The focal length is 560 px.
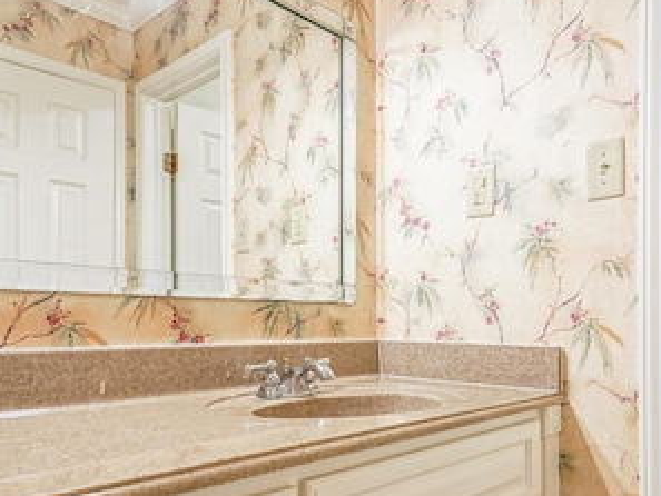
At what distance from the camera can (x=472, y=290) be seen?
4.35 feet

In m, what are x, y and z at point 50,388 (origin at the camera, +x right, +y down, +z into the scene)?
(-0.46, 0.24, 0.95)

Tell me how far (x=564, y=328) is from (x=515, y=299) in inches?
5.1

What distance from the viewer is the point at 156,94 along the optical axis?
1.20 metres

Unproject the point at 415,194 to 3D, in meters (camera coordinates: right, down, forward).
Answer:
(0.23, -0.13, 1.49)

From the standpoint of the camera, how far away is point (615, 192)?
1100mm

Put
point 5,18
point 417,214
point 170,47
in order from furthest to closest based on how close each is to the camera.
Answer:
point 417,214
point 170,47
point 5,18

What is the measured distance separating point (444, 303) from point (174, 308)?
64 centimetres

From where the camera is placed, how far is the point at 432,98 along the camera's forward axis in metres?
1.48

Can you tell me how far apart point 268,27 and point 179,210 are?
522 millimetres

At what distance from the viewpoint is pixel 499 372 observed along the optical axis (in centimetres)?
123

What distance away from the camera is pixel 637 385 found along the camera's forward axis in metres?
1.02

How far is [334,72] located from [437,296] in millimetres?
650

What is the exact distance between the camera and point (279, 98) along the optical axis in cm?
144

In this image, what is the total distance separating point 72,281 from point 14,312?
0.34 ft

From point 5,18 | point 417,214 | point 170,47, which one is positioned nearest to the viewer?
point 5,18

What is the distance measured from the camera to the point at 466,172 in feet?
4.50

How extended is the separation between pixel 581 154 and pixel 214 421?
35.3 inches

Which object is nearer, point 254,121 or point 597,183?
point 597,183

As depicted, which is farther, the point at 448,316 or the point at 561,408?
the point at 448,316

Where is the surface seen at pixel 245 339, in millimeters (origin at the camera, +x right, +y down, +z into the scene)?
(-184, 214, 1274)

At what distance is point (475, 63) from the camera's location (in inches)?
54.7
